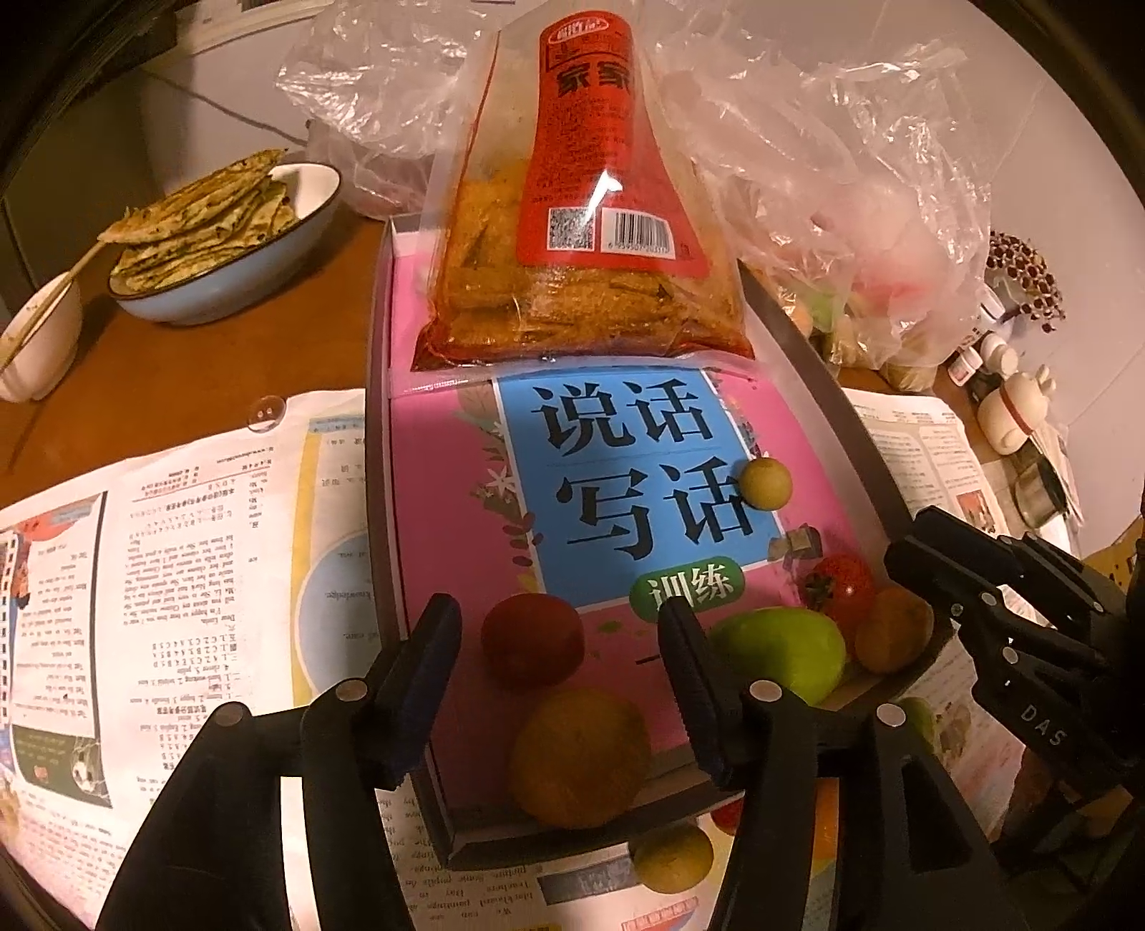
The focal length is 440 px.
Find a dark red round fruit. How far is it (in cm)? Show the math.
Location: (530, 634)
Edge pixels: (481, 646), (583, 633)
Size in pixels = √((583 - 481)² + (646 - 633)²) = 103 px
Actual size ≈ 3.0 cm
Distance = focal length × actual size / size in pixels = 440 × 3.0 / 103 = 12.8 cm
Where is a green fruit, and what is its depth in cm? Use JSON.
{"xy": [796, 648], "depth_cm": 11.3}
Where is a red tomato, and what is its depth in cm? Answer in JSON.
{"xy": [841, 586], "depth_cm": 14.9}
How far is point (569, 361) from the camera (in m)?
0.205
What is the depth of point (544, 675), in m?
0.120
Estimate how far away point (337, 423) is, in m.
0.181
